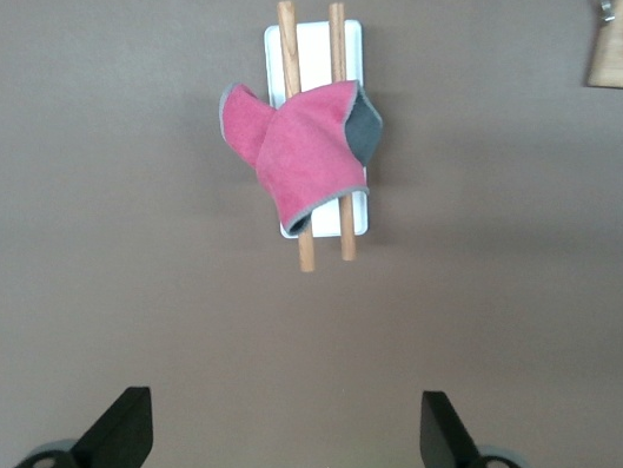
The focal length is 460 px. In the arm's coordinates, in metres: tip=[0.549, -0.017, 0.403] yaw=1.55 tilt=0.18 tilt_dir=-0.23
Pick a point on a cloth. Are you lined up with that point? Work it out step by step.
Cloth: pixel (302, 157)
Going straight down, the gripper lands at: (320, 206)
Gap right in the picture: about -0.010 m
Gap up in the picture: about 0.073 m
Picture right, in the arm's axes = (cos(yaw), sin(yaw)) = (cos(1.55), sin(1.55)) = (0.021, 1.000)
Picture up, in the arm's axes = (-sin(yaw), cos(yaw)) = (-1.000, 0.021)
Move = gap right * picture right + gap up * picture up = -0.010 * (0.021, 1.000) + 0.073 * (-1.000, 0.021) = (-0.073, -0.008) m
Goal = tip + move = (0.549, -0.017) + (-0.073, -0.008) = (0.476, -0.025) m
Length of the move = sqrt((-0.073)^2 + (-0.008)^2) = 0.073 m
Lined up (within 0.02 m)? 0.073 >= 0.02, so no
